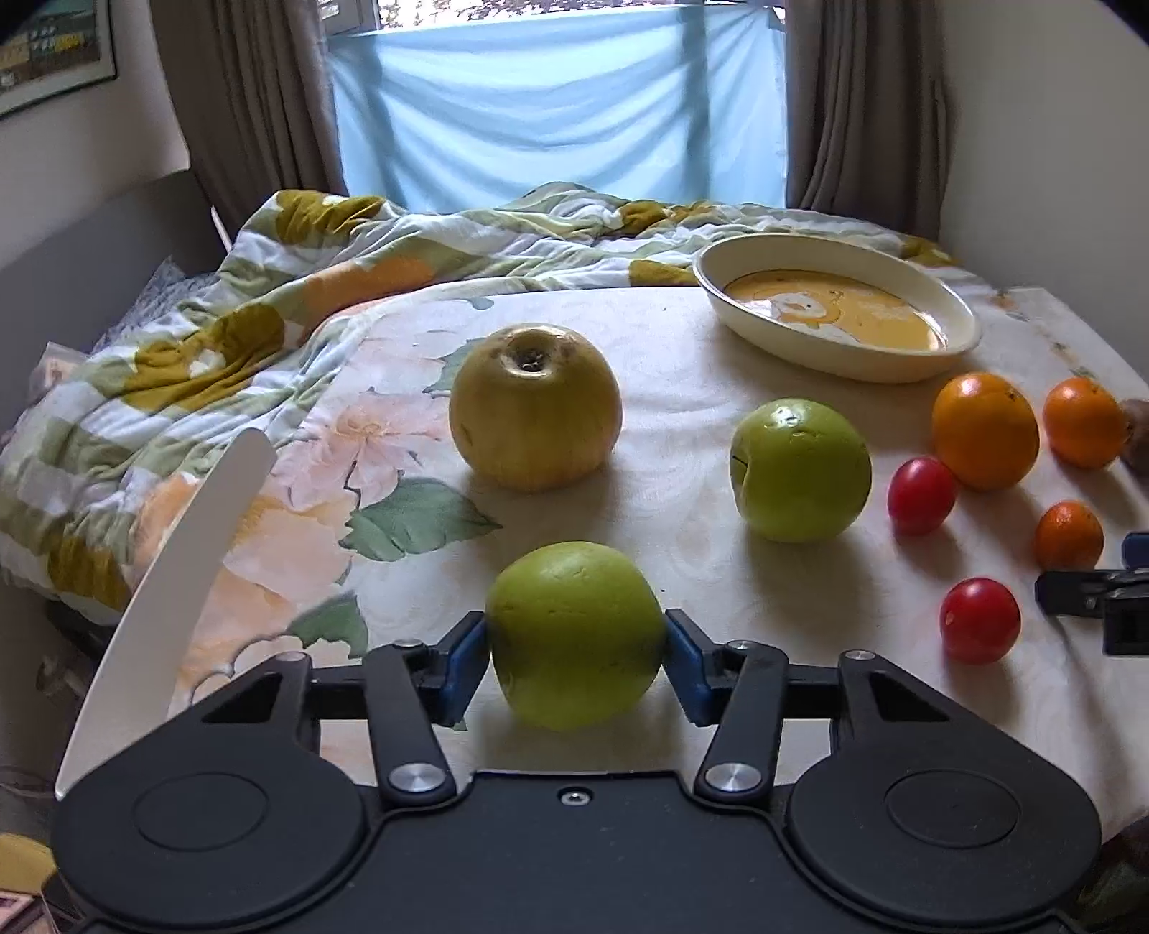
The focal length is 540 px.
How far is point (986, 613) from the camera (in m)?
0.13
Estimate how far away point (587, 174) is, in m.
1.32
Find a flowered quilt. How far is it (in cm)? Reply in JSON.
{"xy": [215, 316], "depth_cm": 78.9}
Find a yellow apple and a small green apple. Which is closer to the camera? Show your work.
Yellow apple: pixel (535, 405), depth ≈ 19.0 cm
Small green apple: pixel (574, 633), depth ≈ 11.9 cm
Compare the depths: 11.9 < 19.0
Answer: small green apple
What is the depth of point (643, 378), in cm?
27.7
